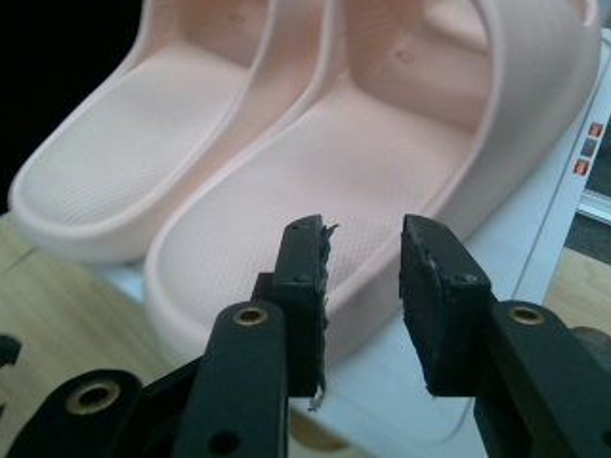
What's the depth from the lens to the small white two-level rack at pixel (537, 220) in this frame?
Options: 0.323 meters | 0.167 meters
0.167 meters

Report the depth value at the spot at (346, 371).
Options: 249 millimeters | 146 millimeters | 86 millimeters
146 millimeters

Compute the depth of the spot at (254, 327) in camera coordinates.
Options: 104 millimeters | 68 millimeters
68 millimeters

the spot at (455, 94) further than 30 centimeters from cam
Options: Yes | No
No

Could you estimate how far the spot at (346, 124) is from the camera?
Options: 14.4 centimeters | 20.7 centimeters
20.7 centimeters

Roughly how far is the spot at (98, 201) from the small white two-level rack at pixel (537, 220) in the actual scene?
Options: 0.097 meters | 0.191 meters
0.191 meters

